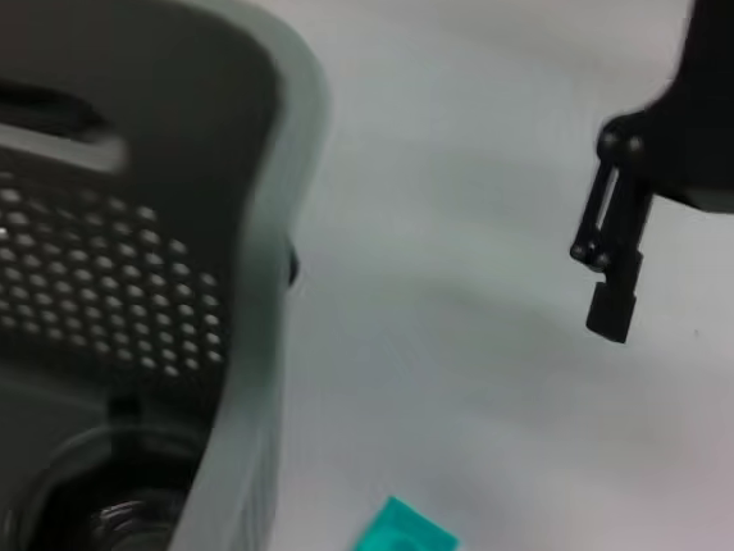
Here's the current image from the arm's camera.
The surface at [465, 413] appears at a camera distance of 0.345 metres.
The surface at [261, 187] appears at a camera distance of 0.146 metres.
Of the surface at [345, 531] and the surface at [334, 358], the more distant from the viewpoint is the surface at [334, 358].
